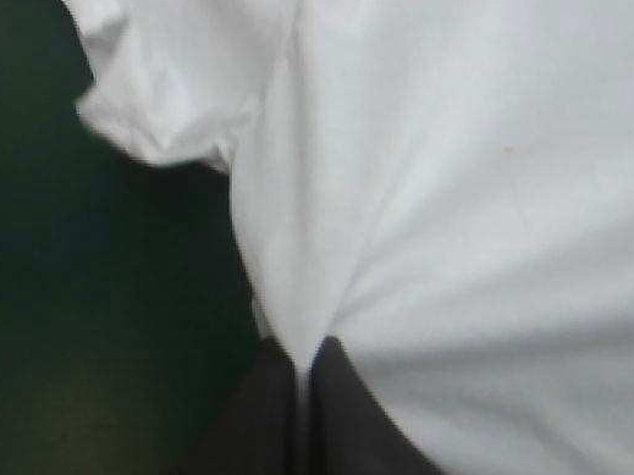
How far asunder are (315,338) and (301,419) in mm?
15

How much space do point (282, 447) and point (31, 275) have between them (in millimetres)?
189

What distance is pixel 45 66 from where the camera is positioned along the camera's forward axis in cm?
24.1

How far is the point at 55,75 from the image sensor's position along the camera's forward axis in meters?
0.241

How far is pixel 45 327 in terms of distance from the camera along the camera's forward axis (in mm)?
237

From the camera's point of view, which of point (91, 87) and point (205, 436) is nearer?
point (205, 436)

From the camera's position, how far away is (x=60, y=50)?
9.50 inches

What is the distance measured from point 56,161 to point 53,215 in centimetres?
2.2

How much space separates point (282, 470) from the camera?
8.0 cm

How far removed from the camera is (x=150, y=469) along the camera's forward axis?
23.4 cm

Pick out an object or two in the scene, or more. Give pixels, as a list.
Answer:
- T-shirt (464, 203)

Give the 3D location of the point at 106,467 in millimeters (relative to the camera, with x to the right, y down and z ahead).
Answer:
(-81, 89, 235)

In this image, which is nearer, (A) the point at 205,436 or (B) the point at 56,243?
(A) the point at 205,436

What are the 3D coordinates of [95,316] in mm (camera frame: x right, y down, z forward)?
(-87, 31, 236)

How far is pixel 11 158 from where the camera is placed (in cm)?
23.9

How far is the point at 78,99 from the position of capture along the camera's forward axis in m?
0.239
